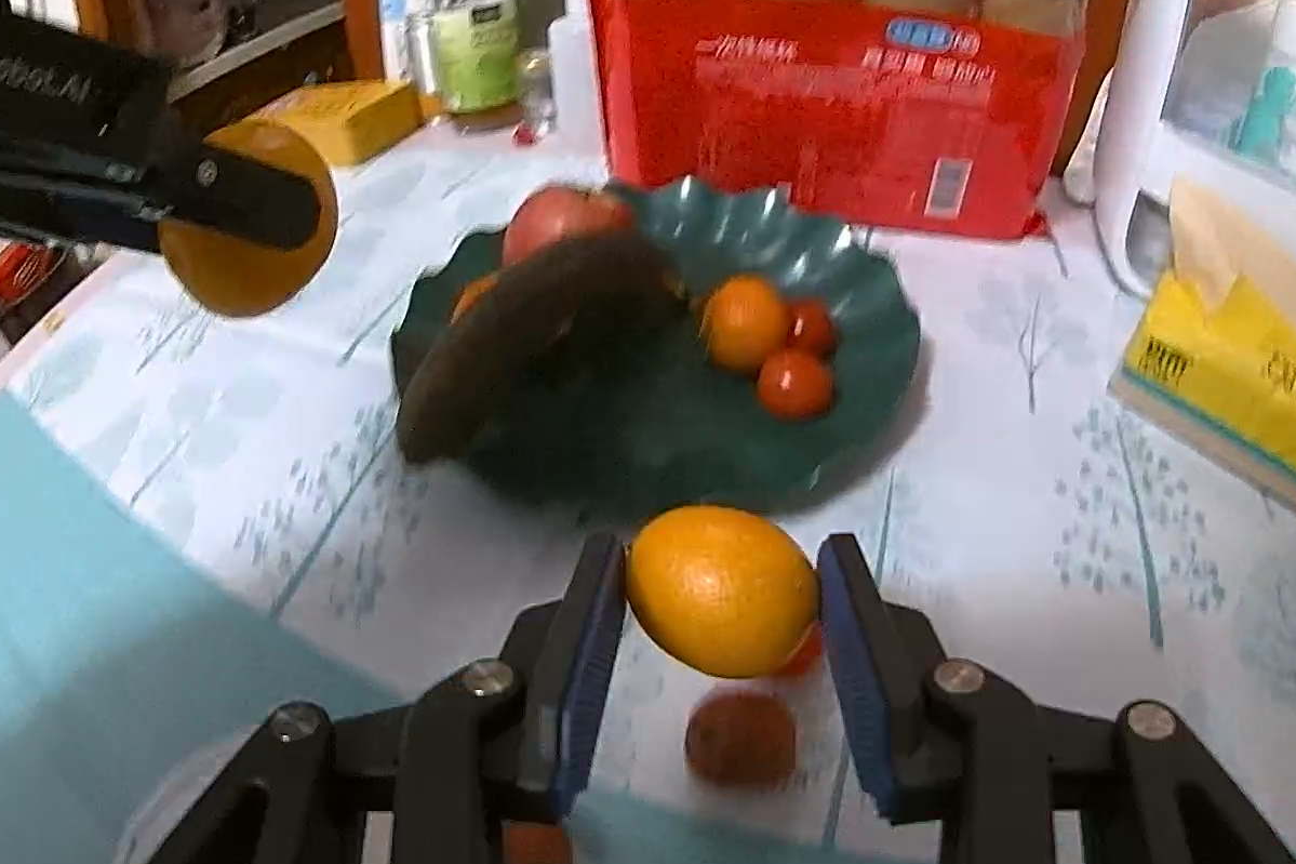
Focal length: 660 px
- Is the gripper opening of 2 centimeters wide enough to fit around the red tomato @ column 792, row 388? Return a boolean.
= False
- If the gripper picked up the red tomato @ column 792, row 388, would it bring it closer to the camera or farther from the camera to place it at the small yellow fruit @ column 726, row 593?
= closer
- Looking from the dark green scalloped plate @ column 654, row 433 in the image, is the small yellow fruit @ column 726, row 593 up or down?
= down
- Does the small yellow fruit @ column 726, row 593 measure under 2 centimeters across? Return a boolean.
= False
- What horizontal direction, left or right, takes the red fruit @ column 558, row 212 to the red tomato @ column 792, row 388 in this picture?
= right
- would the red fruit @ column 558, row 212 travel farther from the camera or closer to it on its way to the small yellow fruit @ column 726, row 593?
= closer
